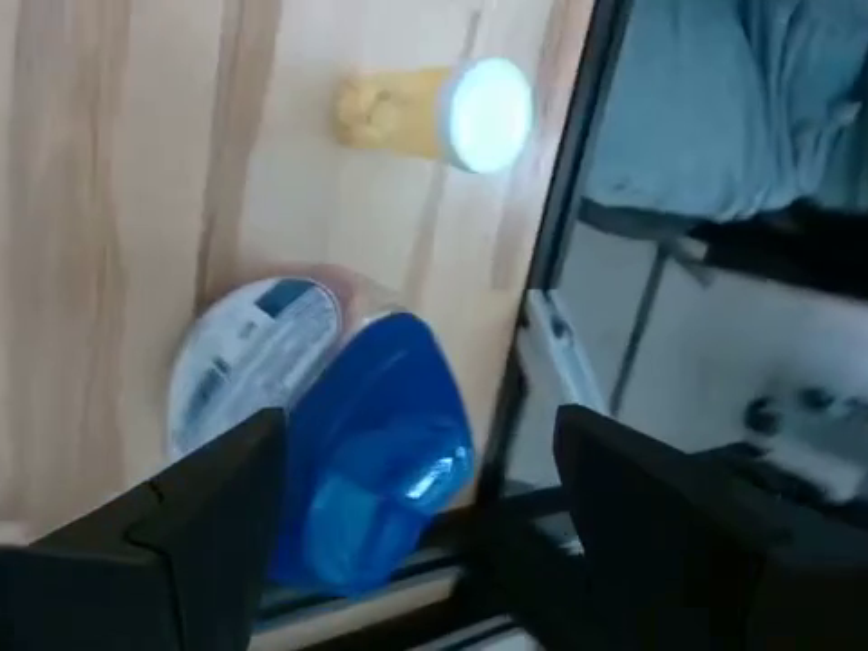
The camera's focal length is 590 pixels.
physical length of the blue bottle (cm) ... 6
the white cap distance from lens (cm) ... 14
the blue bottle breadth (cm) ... 4
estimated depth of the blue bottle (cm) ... 11
